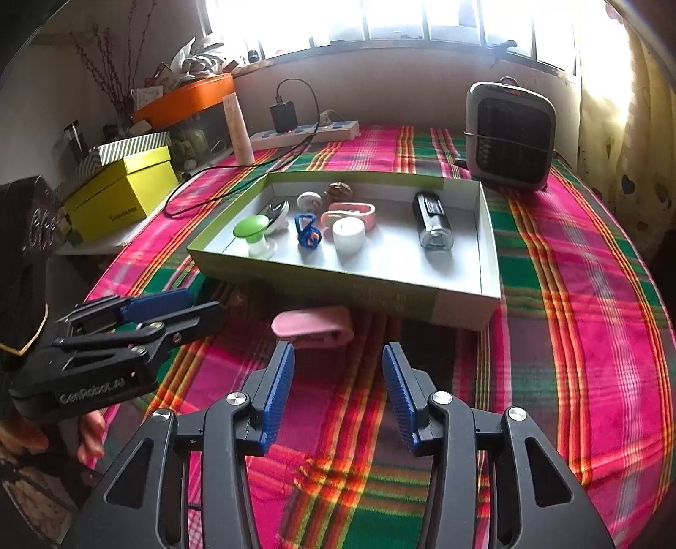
### In this picture, how far from the camera is the spot at (493,87) in cm? Answer in a sentence.
In this image, the depth of the spot at (493,87) is roughly 19.1 centimetres.

### distance camera the spot at (470,132)
In cm, please. Answer in a sentence.
From the lens, the spot at (470,132) is about 24.8 centimetres away.

### what depth is the box located at (380,291) at
In cm, please. Answer in a sentence.
Relative to the camera, the box located at (380,291) sits at a depth of 15.3 centimetres.

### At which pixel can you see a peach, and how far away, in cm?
I can't see the peach here.

